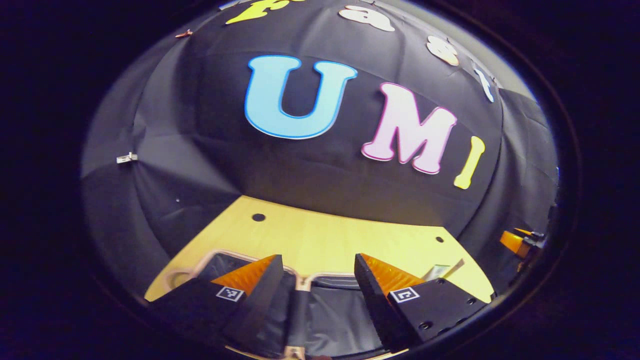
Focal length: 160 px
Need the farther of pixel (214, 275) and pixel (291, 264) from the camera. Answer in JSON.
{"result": "pixel (291, 264)"}
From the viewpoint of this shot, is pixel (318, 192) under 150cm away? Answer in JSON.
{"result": true}
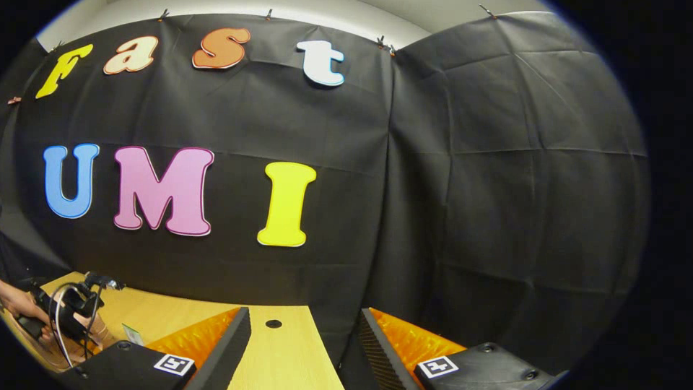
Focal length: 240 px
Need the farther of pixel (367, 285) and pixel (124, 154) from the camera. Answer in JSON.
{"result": "pixel (367, 285)"}
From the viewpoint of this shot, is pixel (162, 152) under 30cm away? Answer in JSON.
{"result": false}
